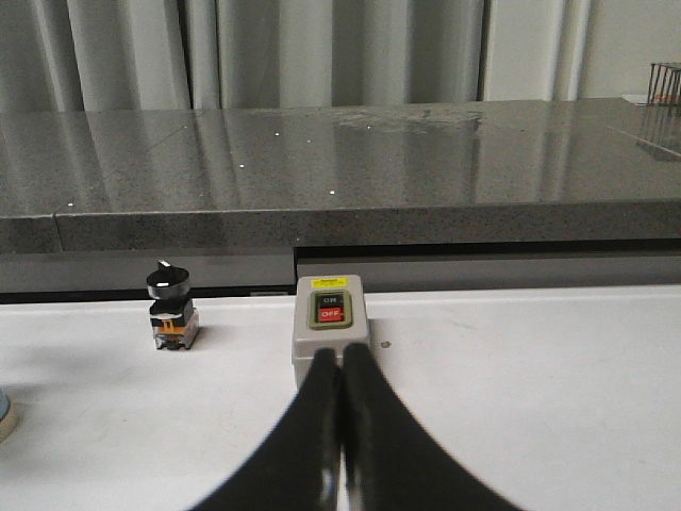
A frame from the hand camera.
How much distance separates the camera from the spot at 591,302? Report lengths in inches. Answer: About 20.1 inches
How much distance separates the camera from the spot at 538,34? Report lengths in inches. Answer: About 39.7 inches
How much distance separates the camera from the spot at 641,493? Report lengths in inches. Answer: About 12.2 inches
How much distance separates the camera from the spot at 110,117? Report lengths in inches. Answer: About 38.3 inches
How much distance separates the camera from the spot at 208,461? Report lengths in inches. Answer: About 13.4 inches
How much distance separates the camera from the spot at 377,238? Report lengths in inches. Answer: About 19.9 inches
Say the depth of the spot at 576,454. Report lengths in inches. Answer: About 13.4 inches
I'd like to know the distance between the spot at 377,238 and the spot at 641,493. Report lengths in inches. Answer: About 11.2 inches
